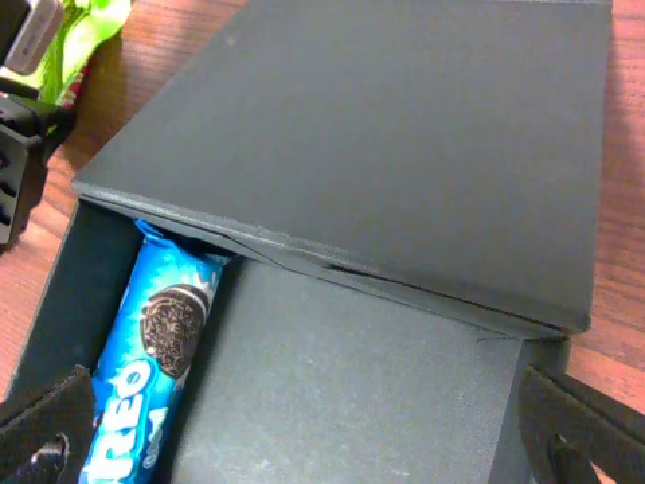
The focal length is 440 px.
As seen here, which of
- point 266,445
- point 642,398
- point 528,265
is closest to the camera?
point 528,265

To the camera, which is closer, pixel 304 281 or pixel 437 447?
pixel 437 447

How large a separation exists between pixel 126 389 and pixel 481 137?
0.193m

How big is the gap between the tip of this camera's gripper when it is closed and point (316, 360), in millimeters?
129

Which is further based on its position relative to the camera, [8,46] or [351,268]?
[8,46]

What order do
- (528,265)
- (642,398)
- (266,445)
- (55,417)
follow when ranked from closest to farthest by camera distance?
(55,417)
(528,265)
(642,398)
(266,445)

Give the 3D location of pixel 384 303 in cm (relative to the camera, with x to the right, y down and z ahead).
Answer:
(3.1, 3.0, 21.8)

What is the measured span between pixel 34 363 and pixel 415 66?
22.1 cm

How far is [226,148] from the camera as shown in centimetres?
19.2

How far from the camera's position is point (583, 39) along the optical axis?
21.2 centimetres

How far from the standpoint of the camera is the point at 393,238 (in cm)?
15.4

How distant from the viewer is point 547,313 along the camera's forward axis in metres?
0.130

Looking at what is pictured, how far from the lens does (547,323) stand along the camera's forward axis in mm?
128

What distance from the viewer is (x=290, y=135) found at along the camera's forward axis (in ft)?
0.636

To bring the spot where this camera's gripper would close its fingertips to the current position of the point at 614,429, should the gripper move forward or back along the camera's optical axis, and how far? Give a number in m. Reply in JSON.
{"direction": "back", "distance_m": 0.026}

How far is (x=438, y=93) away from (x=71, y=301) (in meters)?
0.193

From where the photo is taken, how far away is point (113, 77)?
0.302m

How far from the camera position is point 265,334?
231mm

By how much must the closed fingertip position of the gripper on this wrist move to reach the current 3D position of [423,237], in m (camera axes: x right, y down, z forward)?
(0.040, -0.036, 0.059)

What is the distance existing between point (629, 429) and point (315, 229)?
4.28 inches

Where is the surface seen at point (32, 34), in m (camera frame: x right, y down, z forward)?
(-0.153, -0.109, 0.219)

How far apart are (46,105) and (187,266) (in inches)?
5.48

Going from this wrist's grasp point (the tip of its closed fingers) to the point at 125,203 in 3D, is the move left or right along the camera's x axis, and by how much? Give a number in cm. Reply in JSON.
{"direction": "left", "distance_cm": 7.7}

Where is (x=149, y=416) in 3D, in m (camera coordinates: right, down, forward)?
(-0.082, 0.083, 0.203)

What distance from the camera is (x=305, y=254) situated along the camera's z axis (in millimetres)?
155

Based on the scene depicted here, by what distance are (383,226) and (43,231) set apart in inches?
9.94

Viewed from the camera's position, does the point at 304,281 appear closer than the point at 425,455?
No
